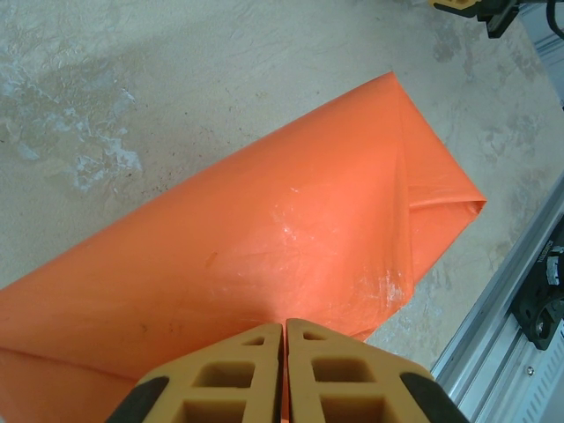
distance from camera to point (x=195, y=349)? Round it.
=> Roughly 0.09 m.
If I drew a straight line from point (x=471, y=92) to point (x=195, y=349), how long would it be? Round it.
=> Roughly 0.45 m.
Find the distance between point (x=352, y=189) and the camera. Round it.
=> Roughly 0.11 m.
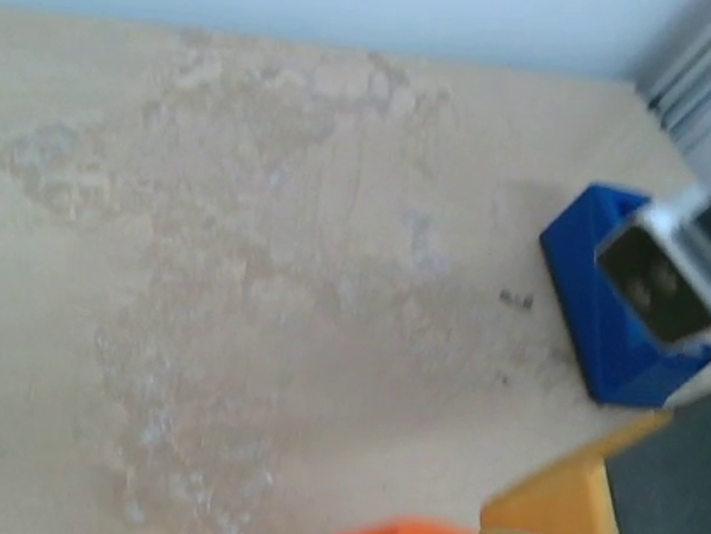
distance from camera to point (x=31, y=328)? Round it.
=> Roughly 0.34 m.
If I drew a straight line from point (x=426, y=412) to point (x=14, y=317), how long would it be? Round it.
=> Roughly 0.24 m.
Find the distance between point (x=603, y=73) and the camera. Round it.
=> Roughly 0.86 m.
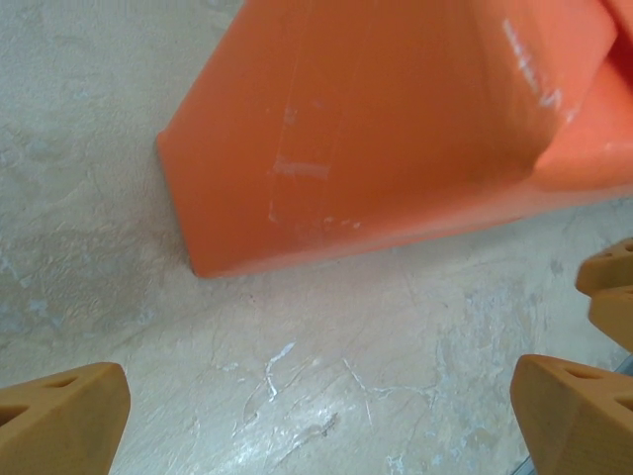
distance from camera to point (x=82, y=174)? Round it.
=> Roughly 0.16 m.
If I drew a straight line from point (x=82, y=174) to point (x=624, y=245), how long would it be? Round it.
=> Roughly 0.26 m.
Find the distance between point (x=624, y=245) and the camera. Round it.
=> Roughly 0.20 m.
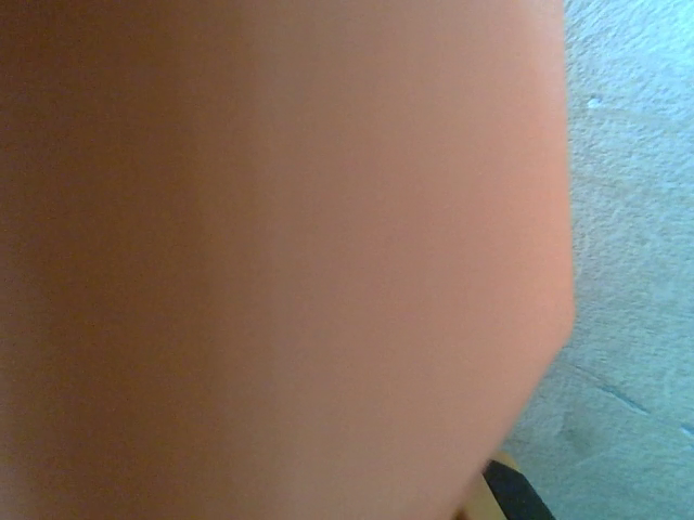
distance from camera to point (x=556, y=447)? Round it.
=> Roughly 0.07 m.
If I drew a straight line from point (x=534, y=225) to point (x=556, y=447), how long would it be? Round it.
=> Roughly 0.04 m.
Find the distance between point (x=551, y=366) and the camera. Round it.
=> Roughly 0.07 m.
